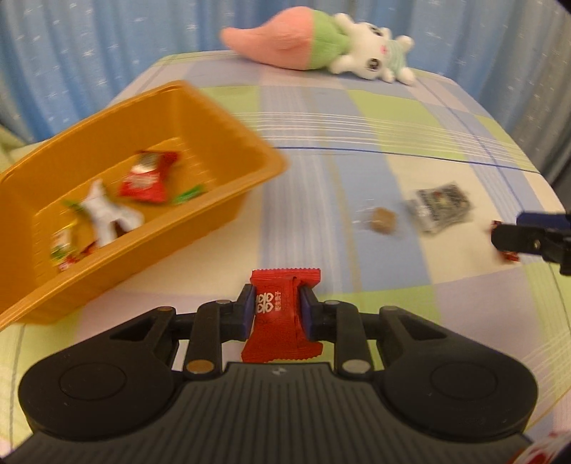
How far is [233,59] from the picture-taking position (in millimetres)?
490

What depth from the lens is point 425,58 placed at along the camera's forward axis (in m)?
0.565

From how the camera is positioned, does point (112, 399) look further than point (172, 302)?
No

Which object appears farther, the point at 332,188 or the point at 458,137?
the point at 458,137

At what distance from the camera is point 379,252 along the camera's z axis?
0.217m

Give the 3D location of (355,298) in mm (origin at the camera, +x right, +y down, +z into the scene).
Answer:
(58, 55, 192)

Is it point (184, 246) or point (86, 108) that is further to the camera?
point (86, 108)

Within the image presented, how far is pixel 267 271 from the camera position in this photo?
0.516 ft

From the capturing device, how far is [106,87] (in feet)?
2.049

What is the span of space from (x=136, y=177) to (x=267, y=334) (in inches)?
7.30

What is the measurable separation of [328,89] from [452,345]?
0.429 meters

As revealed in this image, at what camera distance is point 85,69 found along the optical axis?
0.549 m

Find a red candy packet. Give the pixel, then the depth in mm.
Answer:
(282, 314), 138 mm

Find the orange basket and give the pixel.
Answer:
(221,211)

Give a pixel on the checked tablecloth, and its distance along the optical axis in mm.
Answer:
(357, 118), 346 mm

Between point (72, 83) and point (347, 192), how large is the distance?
0.979 m

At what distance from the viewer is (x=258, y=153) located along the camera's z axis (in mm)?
193

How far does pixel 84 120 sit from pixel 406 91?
1.759 feet

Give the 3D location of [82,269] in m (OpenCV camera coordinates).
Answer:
(-0.114, 0.025, 0.123)

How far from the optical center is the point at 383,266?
0.209 m
